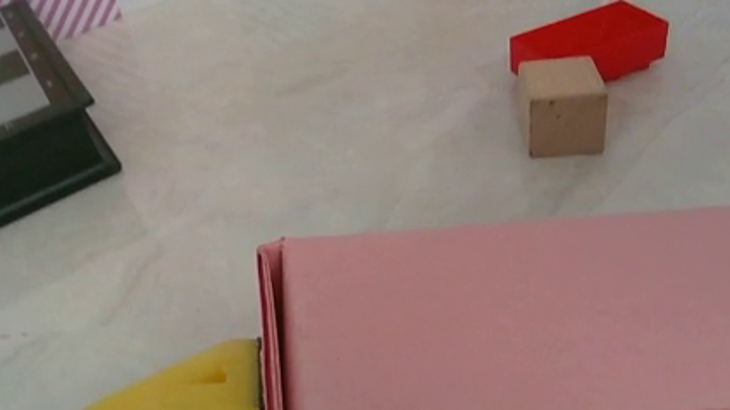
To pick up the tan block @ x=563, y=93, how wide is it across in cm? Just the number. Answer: 3.2
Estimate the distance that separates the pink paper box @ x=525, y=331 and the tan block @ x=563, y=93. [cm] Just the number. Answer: 21.6
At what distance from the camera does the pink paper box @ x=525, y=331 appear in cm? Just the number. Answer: 7.1
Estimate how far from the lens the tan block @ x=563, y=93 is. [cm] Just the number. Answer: 26.6
